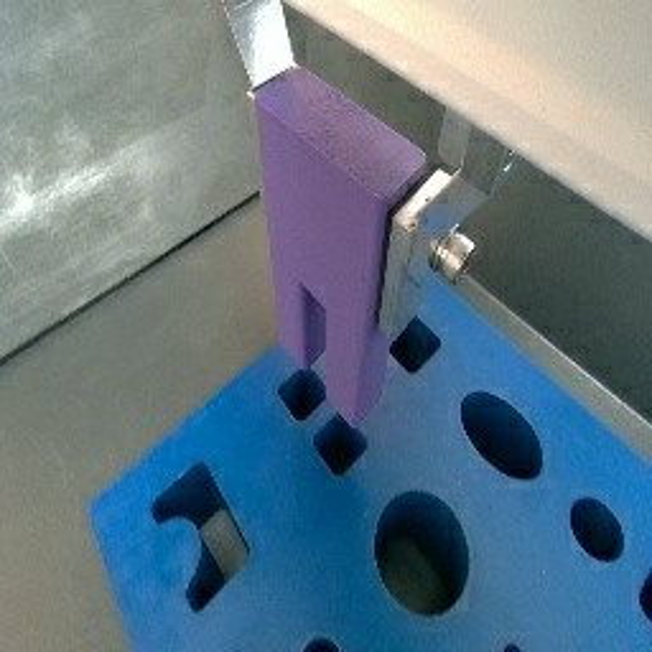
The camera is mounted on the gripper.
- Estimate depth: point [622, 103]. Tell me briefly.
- Looks like 0.059 m.
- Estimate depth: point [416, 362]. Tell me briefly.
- Looks like 0.280 m.
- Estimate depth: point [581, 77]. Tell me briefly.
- Looks like 0.061 m.
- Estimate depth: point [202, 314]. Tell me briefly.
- Looks like 0.335 m.
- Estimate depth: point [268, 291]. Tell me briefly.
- Looks like 0.344 m.
